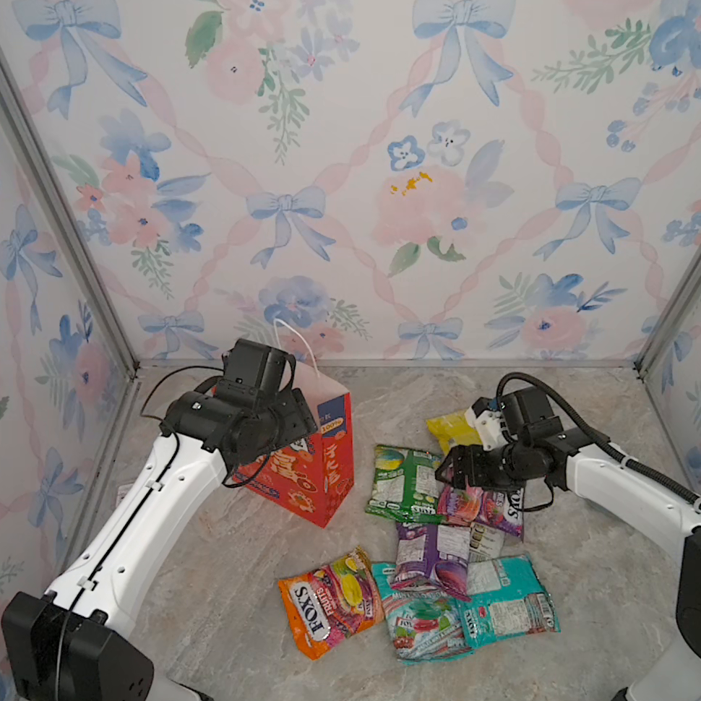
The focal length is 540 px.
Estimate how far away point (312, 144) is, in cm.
90.2
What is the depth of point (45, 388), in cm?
95.6
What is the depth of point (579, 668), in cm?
82.7
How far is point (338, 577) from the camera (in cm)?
88.2
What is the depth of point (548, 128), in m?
0.89
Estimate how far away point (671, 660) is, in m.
0.58
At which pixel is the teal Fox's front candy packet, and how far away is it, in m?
(423, 624), 0.829 m
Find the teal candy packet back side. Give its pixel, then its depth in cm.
(509, 597), 86.4 cm
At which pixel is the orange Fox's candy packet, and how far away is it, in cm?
(324, 606), 85.2 cm
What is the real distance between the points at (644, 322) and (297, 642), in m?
0.98
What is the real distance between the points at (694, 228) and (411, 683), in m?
0.95
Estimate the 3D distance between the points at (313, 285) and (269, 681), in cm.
73.5
